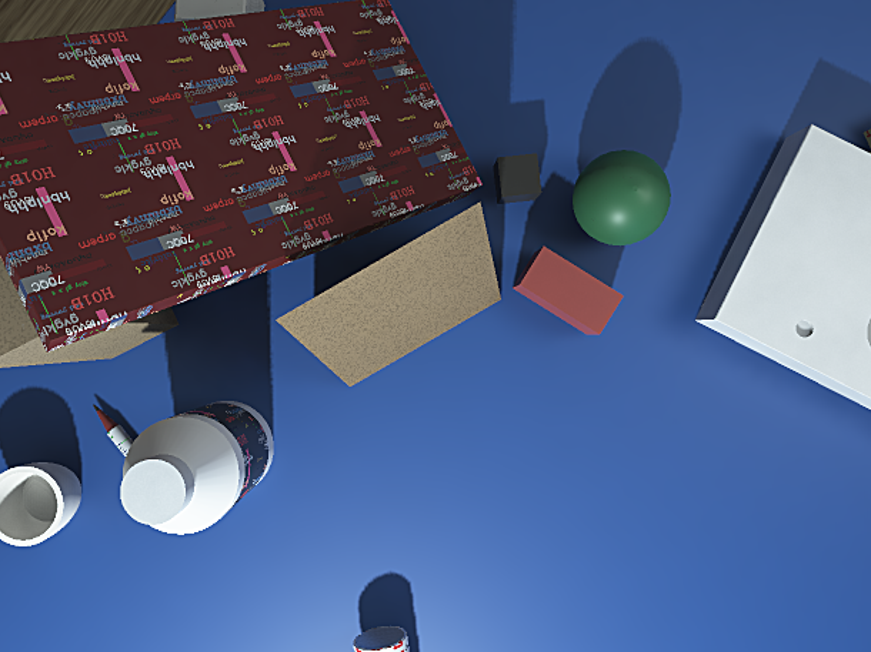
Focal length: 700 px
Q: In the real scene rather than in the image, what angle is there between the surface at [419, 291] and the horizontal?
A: 68 deg.
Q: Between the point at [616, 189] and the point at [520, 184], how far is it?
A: 2 inches.
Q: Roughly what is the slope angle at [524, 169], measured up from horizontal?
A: 0 deg.
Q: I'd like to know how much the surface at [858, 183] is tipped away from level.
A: 0 deg.
